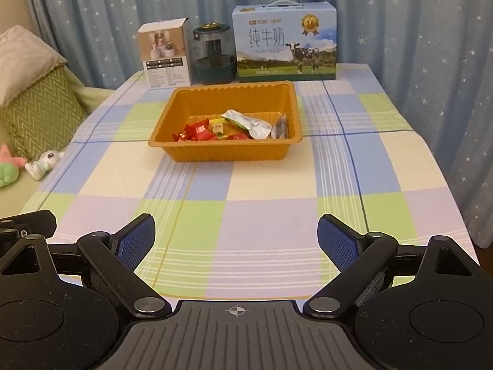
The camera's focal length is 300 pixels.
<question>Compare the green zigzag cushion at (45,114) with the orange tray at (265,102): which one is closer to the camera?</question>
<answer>The closer one is the orange tray.</answer>
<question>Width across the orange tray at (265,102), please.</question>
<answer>Probably around 27.2cm.</answer>
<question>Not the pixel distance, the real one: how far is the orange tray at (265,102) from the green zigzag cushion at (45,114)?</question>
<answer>Roughly 109.8cm in a straight line.</answer>
